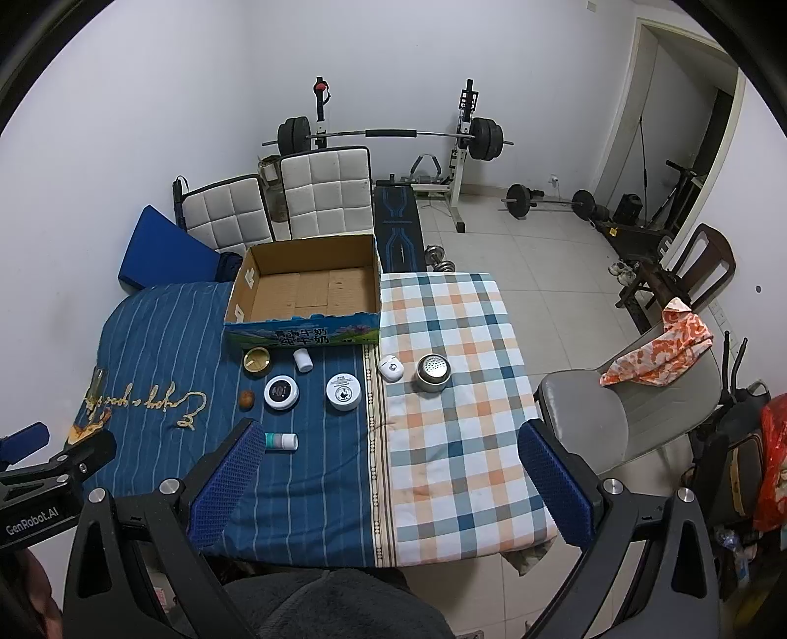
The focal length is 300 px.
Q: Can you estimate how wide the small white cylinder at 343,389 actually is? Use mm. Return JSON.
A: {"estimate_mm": 66}
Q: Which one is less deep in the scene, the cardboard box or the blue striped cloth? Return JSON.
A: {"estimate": "blue striped cloth"}
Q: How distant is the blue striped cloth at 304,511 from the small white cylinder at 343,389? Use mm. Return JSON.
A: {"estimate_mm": 246}
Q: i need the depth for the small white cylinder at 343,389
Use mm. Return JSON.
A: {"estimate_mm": 566}
